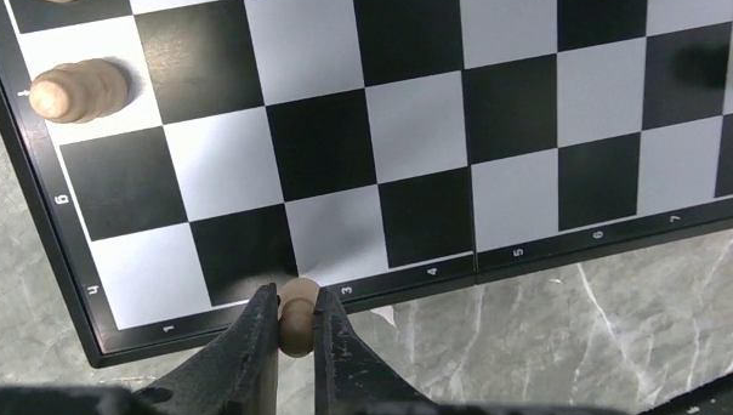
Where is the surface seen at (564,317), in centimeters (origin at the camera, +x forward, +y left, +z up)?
(23.0, -8.5, -4.8)

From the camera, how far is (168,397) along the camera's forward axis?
69 mm

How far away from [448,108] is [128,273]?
0.12m

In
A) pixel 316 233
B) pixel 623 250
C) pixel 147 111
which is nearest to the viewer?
pixel 147 111

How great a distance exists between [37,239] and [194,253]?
5.8cm

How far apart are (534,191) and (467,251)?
31mm

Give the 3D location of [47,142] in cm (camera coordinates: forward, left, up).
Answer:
(15.0, 9.5, 2.0)

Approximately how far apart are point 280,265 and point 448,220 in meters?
0.06

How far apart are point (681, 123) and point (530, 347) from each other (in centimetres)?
10.5

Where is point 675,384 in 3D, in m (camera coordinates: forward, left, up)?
(0.255, -0.146, -0.084)

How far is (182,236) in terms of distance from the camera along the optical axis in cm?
16.7

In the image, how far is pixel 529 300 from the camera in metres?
0.22

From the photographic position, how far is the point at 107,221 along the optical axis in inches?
6.30

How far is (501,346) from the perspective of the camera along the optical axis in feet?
0.75

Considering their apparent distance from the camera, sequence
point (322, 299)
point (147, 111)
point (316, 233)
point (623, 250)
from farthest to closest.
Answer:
point (623, 250) → point (316, 233) → point (147, 111) → point (322, 299)

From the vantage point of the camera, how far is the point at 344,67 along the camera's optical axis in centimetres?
16.4

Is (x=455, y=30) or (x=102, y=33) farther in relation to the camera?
(x=455, y=30)

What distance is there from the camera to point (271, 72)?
6.26 inches

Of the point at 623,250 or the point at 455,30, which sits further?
the point at 623,250

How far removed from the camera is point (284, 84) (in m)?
0.16

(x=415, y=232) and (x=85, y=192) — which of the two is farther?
(x=415, y=232)

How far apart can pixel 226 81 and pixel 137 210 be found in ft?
0.16

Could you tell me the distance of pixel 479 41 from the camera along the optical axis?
17.1 cm
